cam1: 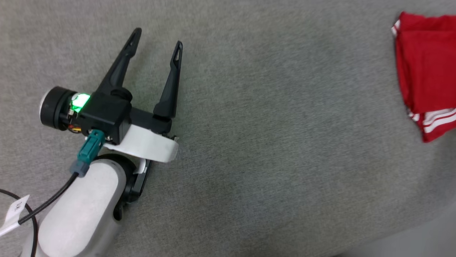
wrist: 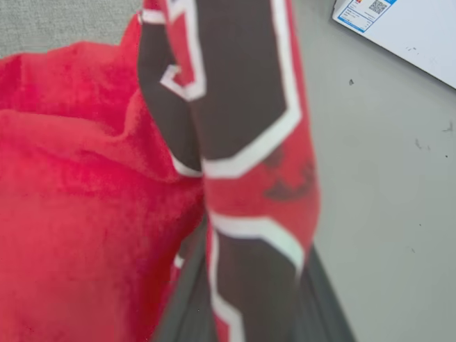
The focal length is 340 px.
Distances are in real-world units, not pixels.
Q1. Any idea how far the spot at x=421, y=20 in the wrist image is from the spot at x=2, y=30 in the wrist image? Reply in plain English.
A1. I'd say 70.4 cm.

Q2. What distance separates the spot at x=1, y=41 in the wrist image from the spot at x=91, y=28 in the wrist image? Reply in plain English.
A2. Approximately 4.4 cm.

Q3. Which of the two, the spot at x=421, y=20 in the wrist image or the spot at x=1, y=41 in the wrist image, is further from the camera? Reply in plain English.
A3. the spot at x=421, y=20 in the wrist image

